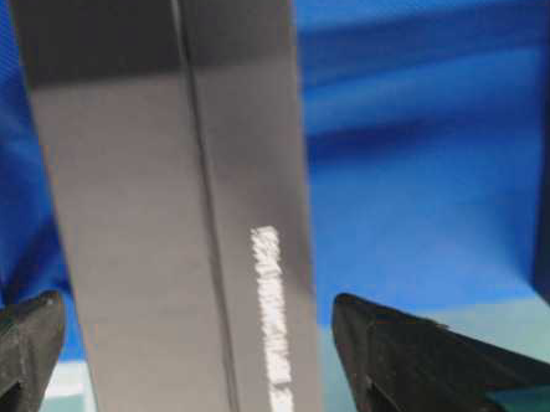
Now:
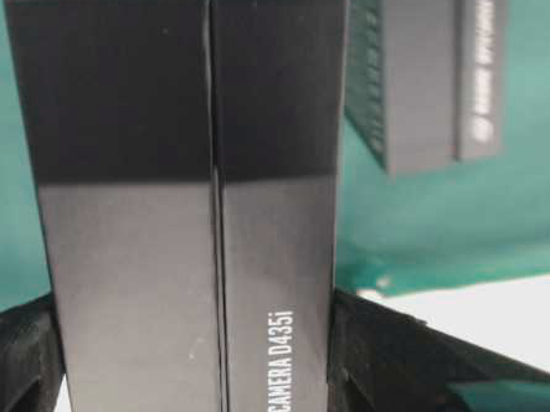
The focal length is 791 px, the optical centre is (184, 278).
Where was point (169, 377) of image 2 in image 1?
out of view
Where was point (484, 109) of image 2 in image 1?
out of view
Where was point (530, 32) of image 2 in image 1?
out of view
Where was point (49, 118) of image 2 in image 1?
moved
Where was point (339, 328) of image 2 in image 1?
on the gripper
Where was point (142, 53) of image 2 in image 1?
out of view
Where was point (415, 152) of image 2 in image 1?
out of view
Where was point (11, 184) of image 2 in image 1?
out of view
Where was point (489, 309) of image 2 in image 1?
out of view
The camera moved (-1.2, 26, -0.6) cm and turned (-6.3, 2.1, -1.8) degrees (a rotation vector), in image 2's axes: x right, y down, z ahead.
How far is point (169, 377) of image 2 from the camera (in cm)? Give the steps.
In image 1: out of view, so can't triangulate
Depth ≈ 15.7 cm
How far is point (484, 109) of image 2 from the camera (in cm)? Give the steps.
In image 1: out of view, so can't triangulate
Depth ≈ 35.2 cm
